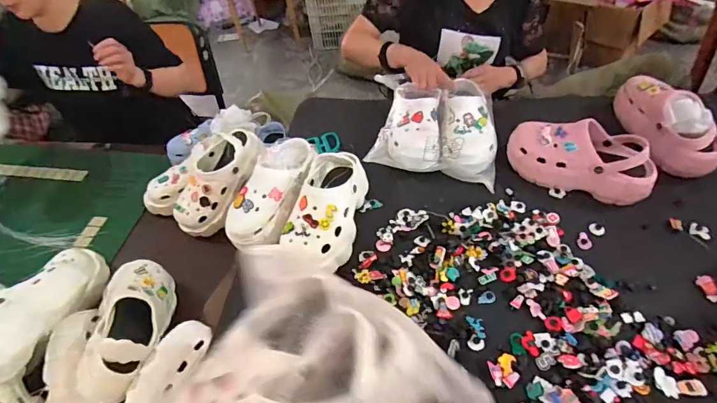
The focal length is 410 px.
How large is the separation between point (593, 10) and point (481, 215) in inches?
68.52

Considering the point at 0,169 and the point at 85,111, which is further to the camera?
the point at 85,111

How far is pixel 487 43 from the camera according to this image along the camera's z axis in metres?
1.054

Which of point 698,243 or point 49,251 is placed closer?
point 698,243

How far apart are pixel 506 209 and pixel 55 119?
1.686 m

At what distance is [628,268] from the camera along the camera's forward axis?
0.685 m

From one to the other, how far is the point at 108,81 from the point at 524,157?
1.093 metres

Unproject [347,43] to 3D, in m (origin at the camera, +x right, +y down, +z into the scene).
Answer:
(-0.028, -0.417, 1.080)

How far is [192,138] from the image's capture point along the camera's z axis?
1.050 m

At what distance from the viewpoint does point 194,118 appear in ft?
4.455

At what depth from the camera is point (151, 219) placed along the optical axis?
100.8 cm

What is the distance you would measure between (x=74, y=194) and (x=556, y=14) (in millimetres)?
2158

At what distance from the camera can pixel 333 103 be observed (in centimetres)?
96.1

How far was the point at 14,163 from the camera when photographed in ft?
3.731

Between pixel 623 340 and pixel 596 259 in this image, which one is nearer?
pixel 623 340

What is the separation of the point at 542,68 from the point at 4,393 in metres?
1.312

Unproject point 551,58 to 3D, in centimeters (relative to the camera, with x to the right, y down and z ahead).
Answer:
(99.8, -73.7, 211.7)

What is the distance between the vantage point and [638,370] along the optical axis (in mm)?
571

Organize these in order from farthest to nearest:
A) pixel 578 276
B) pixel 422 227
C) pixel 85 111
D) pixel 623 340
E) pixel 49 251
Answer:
pixel 85 111, pixel 49 251, pixel 422 227, pixel 578 276, pixel 623 340

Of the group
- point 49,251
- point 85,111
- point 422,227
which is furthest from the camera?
point 85,111

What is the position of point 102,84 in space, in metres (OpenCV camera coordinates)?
(-0.712, -0.325, 1.138)

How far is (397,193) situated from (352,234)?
186mm

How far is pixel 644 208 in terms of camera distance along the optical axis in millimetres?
737
